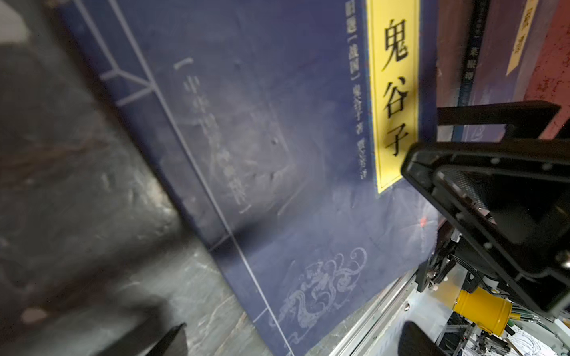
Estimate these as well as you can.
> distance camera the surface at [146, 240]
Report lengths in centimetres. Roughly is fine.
8 cm
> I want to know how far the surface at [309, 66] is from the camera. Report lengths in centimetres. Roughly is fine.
9 cm
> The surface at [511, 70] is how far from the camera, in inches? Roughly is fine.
11 in
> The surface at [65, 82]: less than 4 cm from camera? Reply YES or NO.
NO
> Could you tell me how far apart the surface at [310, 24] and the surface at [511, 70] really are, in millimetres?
300 mm
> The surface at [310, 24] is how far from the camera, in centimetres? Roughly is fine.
9 cm
